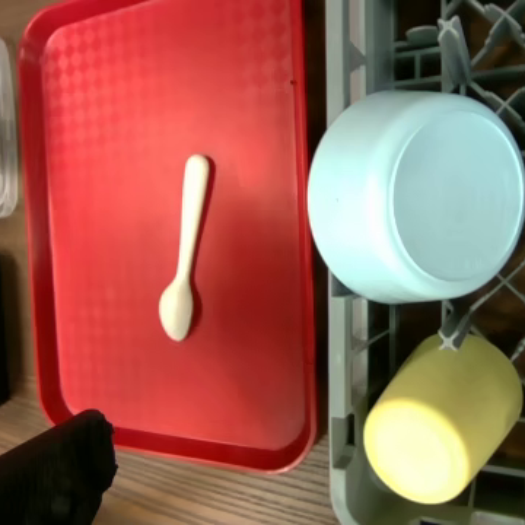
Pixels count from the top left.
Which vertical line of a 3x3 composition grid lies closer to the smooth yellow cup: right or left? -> right
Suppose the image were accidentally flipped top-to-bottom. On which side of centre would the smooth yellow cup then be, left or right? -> right
